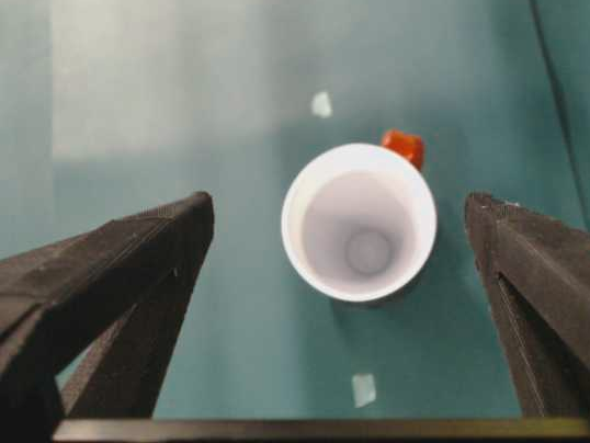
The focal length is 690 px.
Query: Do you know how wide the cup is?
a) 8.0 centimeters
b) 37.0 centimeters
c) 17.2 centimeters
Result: a)
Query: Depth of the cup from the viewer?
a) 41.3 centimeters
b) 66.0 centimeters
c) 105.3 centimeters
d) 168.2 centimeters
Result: a)
